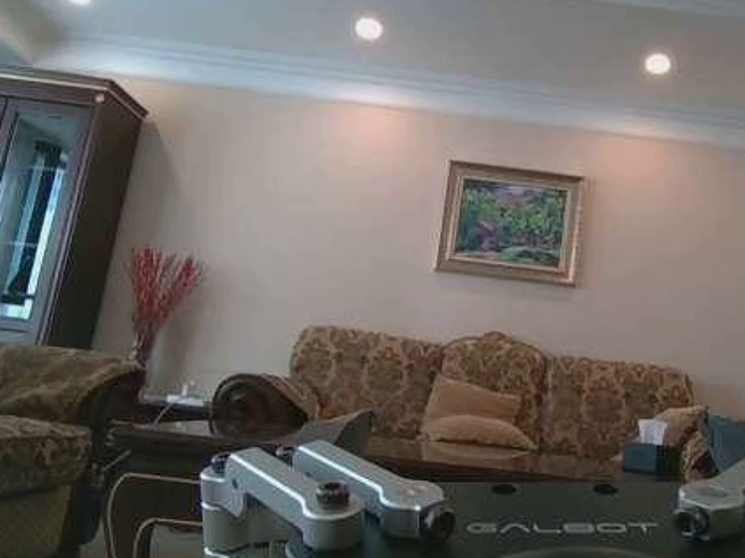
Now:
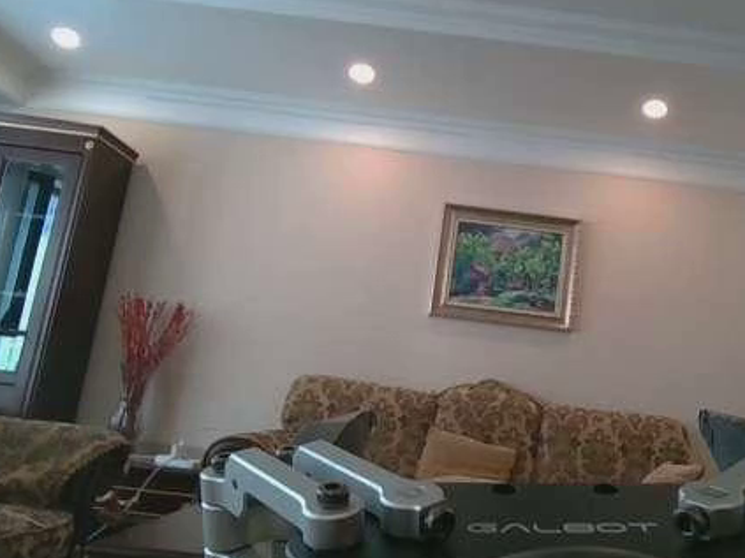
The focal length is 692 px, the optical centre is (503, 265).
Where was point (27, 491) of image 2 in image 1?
[46, 407]
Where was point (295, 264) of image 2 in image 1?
[302, 220]
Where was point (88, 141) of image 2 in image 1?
[99, 95]
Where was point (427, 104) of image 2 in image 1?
[432, 62]
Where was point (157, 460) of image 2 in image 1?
[168, 399]
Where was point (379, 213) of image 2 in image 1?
[385, 170]
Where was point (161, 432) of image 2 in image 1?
[171, 376]
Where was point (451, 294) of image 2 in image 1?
[456, 250]
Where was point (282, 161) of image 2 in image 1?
[289, 119]
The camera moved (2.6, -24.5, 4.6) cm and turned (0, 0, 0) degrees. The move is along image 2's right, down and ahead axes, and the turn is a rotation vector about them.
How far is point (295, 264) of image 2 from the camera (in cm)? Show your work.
Same point in image 1: (302, 220)
Lens distortion: small
With the camera's turn undone = (302, 220) rotated by (0, 0, 0) degrees = (302, 220)
Parallax in y = 220 − 264 = -44 px
Pixels from centre = 220 − 265 = -45 px
Depth = (focal length × move down − pixels from centre × move ahead) / parallax = (692 × (-24.5) − (-45) × 4.6) / (-44) = (-16954 − (-207)) / (-44) = -16747 / (-44) = 380.6 cm
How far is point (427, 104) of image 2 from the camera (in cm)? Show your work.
Same point in image 1: (432, 62)
Lens distortion: small
With the camera's turn undone = (432, 62) rotated by (0, 0, 0) degrees = (432, 62)
Parallax in y = 62 − 104 = -42 px
Pixels from centre = 62 − 265 = -203 px
Depth = (focal length × move down − pixels from centre × move ahead) / parallax = (692 × (-24.5) − (-203) × 4.6) / (-42) = (-16954 − (-933.8)) / (-42) = -16020.2 / (-42) = 381.4 cm
